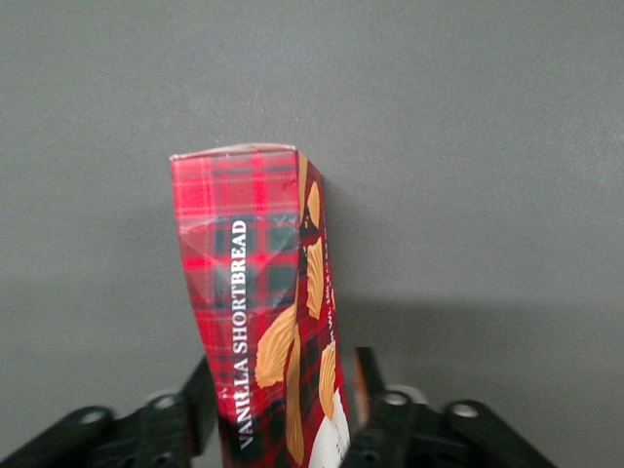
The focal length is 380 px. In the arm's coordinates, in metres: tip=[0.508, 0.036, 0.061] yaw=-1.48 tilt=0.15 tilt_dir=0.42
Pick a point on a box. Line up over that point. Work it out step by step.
Box: at (248, 200)
Spot straight below the gripper: (286, 360)
Error right in the picture ≈ -0.003 m
Error up in the picture ≈ 0.065 m
Picture right, in the arm's axes = (cos(yaw), sin(yaw)) = (cos(-1.48), sin(-1.48)) = (0.091, -0.996)
Picture up, in the arm's axes = (-sin(yaw), cos(yaw)) = (0.996, 0.091)
Move = error right × picture right + error up × picture up = -0.003 × (0.091, -0.996) + 0.065 × (0.996, 0.091) = (0.064, 0.009) m
Goal = tip + move = (0.508, 0.036) + (0.064, 0.009) = (0.572, 0.045) m
Length of the move = √(0.064² + 0.009²) = 0.065 m
Already lined up (within 0.02 m)? 0.065 ≥ 0.02, so no
